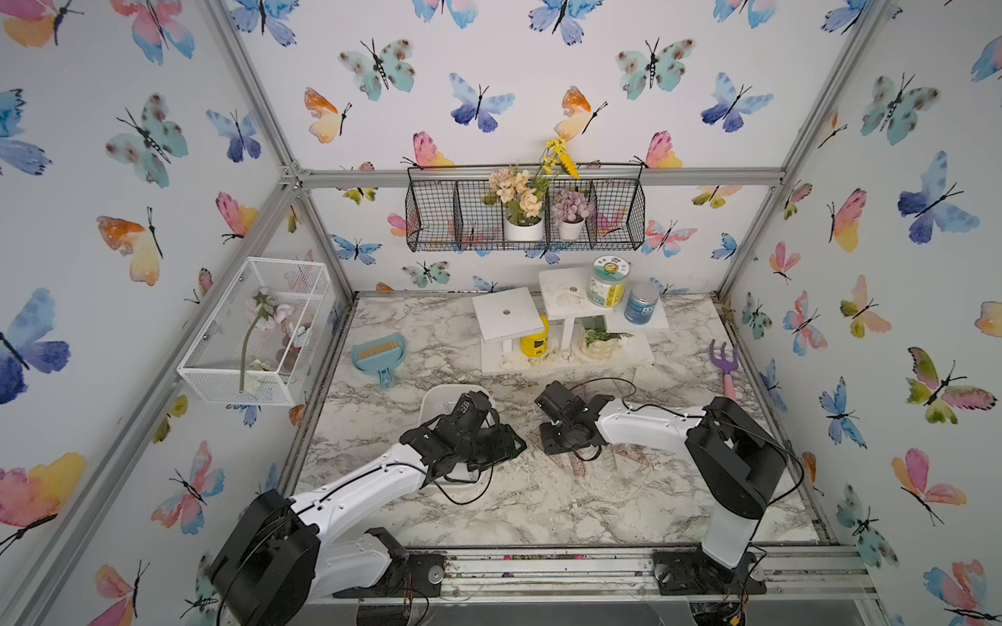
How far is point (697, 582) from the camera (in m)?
0.73
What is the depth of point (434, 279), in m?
1.24
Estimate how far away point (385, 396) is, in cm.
100.8
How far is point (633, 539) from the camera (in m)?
0.80
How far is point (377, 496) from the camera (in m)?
0.51
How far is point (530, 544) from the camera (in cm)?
80.1
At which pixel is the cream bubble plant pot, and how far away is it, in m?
(599, 345), 1.004 m
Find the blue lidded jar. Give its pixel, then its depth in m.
(643, 297), 0.894 m
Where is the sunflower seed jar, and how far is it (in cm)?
(607, 290), 84.5 cm
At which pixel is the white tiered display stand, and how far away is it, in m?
(560, 329), 1.030 m
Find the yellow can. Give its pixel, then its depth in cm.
(534, 346), 101.9 cm
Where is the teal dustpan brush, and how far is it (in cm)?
(379, 355), 106.8 cm
